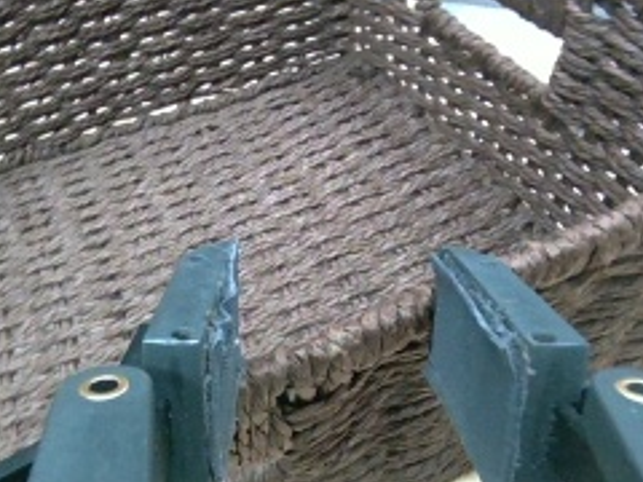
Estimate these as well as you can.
i need the depth for the point at (194, 416)
Use cm.
Maybe 7.3 cm.
Less than 20 cm between the lens and the point at (387, 89)? Answer yes or no.
no
How far away does the point at (440, 36) sit from the point where this was shot (cm)?
It's 31.2 cm away.
